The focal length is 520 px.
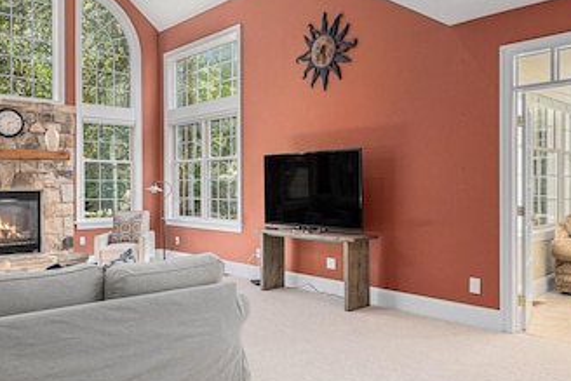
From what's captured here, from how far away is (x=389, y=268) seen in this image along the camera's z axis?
5034mm

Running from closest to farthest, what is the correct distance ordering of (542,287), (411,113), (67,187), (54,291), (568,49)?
(54,291), (568,49), (411,113), (542,287), (67,187)

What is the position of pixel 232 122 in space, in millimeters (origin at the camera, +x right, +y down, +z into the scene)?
(-711, -889, 6833)

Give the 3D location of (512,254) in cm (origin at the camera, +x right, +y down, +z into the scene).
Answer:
(178, 51, 420)

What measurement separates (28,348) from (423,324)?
3294 millimetres

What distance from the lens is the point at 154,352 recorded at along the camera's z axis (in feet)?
7.93

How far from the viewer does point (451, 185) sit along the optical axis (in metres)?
4.57

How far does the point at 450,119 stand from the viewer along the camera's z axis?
15.0ft

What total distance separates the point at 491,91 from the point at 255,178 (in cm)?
300

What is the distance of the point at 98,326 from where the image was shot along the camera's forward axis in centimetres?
225

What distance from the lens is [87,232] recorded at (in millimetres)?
7366

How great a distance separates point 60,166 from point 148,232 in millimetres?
1544

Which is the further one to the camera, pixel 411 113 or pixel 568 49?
pixel 411 113

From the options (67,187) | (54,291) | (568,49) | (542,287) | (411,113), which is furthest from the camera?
(67,187)

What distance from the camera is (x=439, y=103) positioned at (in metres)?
4.63

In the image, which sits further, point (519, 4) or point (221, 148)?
point (221, 148)

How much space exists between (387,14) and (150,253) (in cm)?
468

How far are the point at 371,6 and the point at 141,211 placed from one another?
413cm

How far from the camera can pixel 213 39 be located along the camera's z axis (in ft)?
22.8

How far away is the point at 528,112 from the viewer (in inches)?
172

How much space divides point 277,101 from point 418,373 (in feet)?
11.9

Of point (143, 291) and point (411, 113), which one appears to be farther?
point (411, 113)

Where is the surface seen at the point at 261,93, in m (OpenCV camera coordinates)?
(-0.30, -1.17, 6.27)
